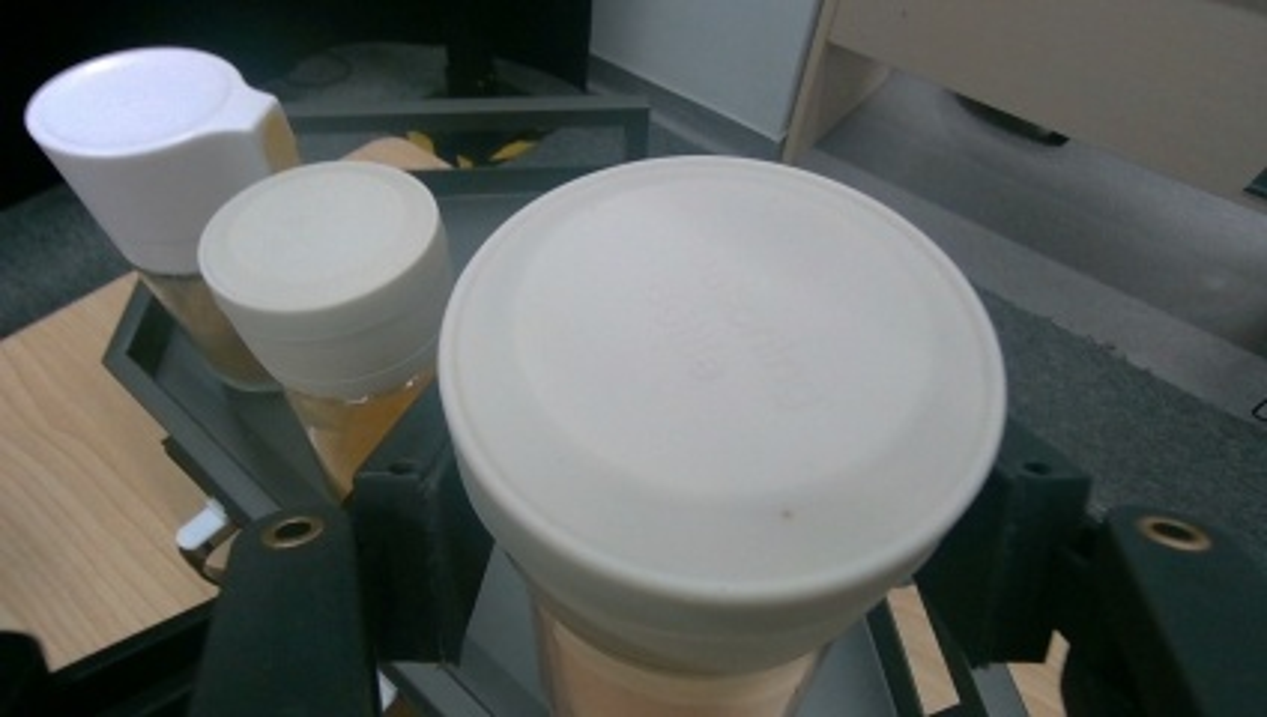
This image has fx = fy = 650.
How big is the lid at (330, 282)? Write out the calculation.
Physical size ≈ 5.8 cm
Edges: (302, 169), (358, 395)
Size in the image = √((358 - 302)² + (395 - 169)²) = 233 px
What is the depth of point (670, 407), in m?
0.06
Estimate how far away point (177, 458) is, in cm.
25.4
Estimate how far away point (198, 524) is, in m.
0.25
